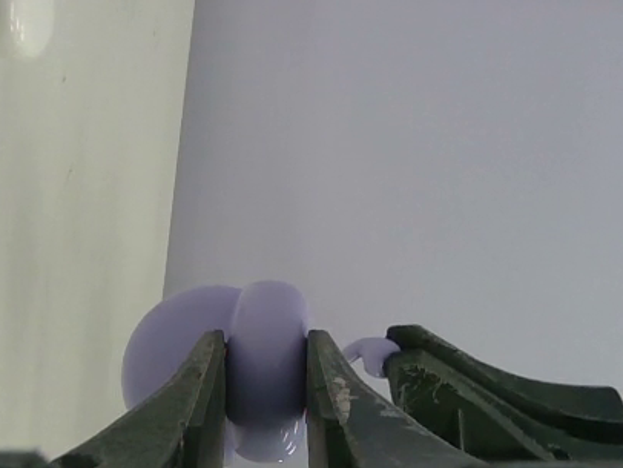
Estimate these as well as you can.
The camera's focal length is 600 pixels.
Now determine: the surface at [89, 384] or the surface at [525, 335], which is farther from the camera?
The surface at [525, 335]

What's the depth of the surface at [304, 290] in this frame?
81.2 cm

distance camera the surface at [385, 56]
81.3 cm

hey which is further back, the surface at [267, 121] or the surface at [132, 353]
The surface at [267, 121]

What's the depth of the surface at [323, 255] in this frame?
81.2 cm

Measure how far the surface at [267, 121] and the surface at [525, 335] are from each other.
45.2 cm

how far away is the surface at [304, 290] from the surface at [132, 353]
65.9 cm

